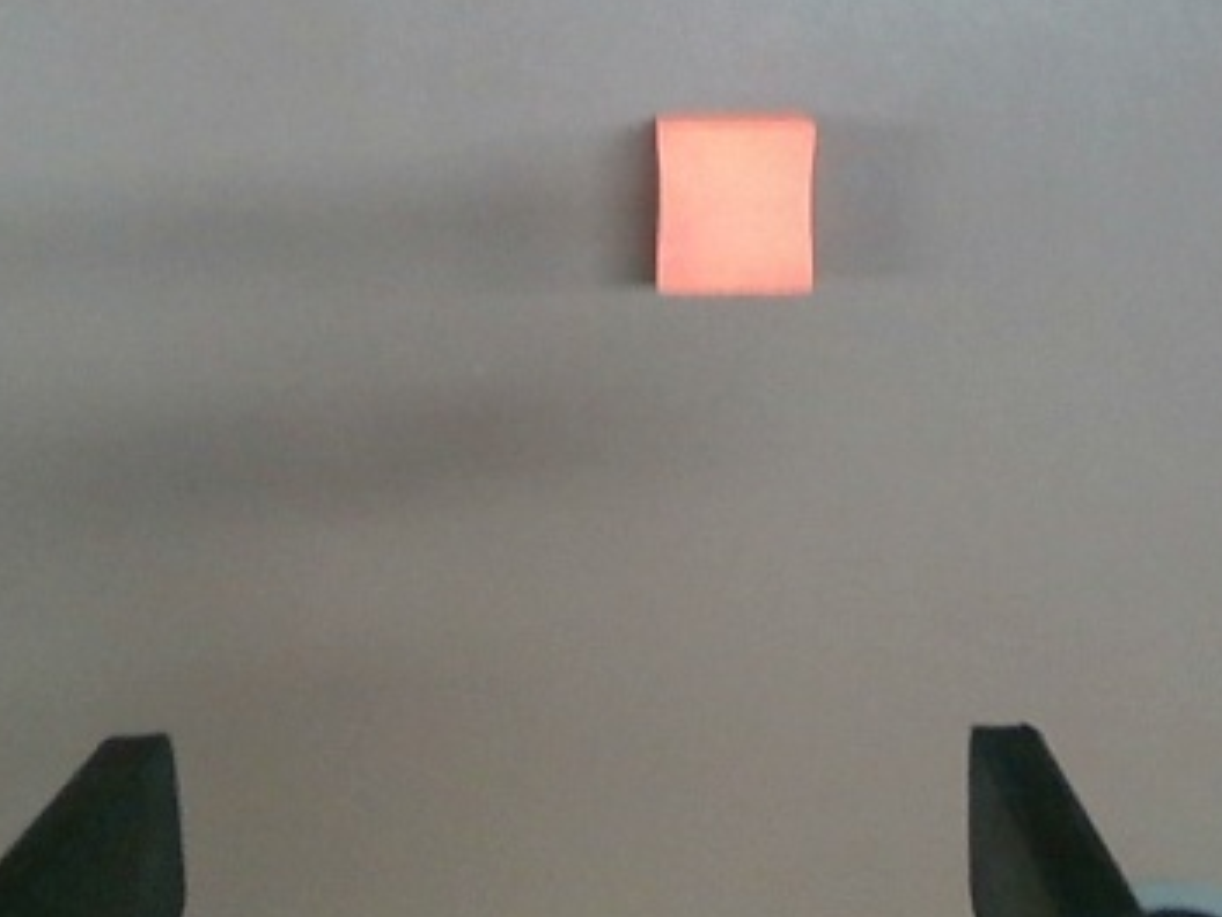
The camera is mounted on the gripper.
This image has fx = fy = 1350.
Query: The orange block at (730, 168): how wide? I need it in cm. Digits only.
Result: 5.7
